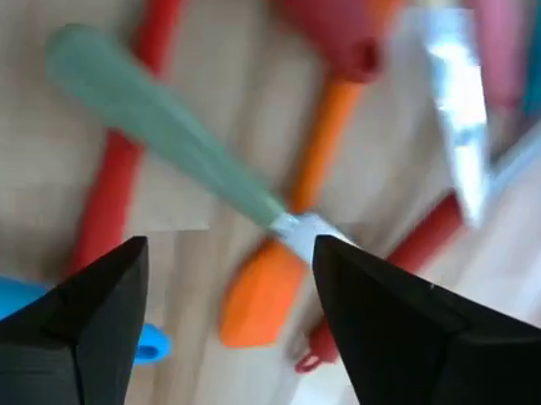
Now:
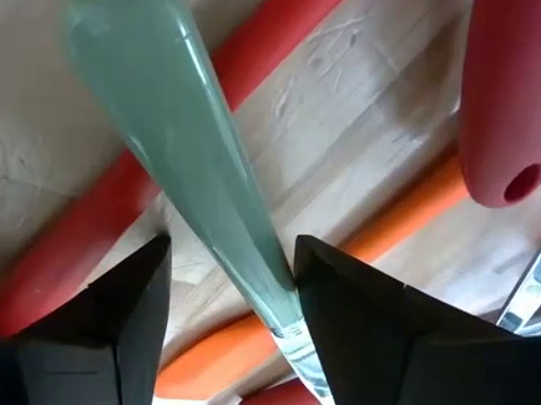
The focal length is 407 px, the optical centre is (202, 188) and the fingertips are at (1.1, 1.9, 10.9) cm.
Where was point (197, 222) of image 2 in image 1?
[191, 170]
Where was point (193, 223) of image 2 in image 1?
[189, 171]
